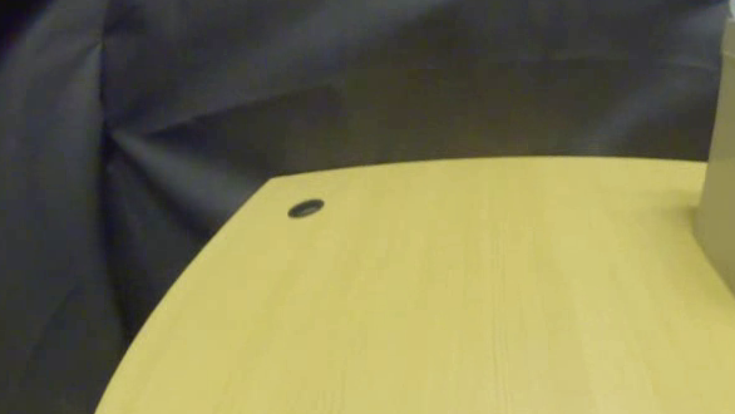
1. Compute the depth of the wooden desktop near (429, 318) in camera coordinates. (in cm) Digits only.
37.8
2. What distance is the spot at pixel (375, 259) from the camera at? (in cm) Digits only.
50.0
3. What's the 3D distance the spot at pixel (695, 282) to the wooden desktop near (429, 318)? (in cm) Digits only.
29.8
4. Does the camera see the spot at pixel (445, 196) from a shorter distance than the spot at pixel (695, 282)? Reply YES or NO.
NO
